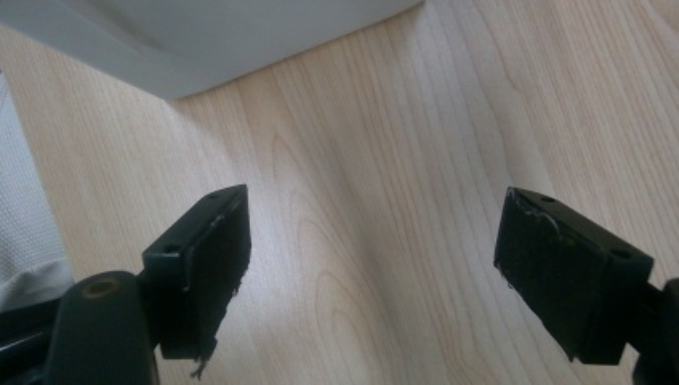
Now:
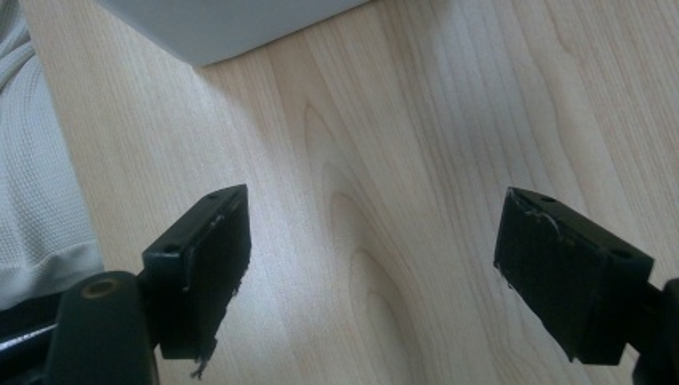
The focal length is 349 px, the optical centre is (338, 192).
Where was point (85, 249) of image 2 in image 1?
[56, 266]
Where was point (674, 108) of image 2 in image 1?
[606, 141]
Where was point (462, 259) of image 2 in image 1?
[419, 279]
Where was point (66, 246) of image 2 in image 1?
[37, 263]
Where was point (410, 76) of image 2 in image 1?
[372, 109]
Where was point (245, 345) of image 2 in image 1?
[218, 363]
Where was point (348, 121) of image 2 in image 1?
[314, 151]
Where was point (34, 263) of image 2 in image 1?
[4, 281]
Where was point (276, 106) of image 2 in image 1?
[245, 137]
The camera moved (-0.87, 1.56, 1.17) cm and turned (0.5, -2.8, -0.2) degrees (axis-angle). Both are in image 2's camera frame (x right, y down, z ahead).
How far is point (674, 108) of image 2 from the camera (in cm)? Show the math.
In image 1: (606, 141)
Lens distortion: small
Without the rotation = (606, 141) rotated by (-0.5, 2.8, 0.2) degrees = (634, 143)
Parallax in x = 634 - 674 = -40 px
Pixels from centre = 634 - 338 = 296 px
Depth = (focal length × move right - pixels from centre × move ahead) / parallax = (349 × (-0.87) - 296 × 1.17) / (-40) = (-303.63 - 346.32) / (-40) = -649.95 / (-40) = 16.2 cm
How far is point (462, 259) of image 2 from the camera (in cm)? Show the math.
In image 1: (419, 279)
Lens distortion: small
Without the rotation = (419, 279) rotated by (-0.5, 2.8, 0.2) degrees = (437, 284)
Parallax in x = 437 - 462 = -25 px
Pixels from centre = 437 - 338 = 99 px
Depth = (focal length × move right - pixels from centre × move ahead) / parallax = (349 × (-0.87) - 99 × 1.17) / (-25) = (-303.63 - 115.83) / (-25) = -419.46 / (-25) = 16.8 cm
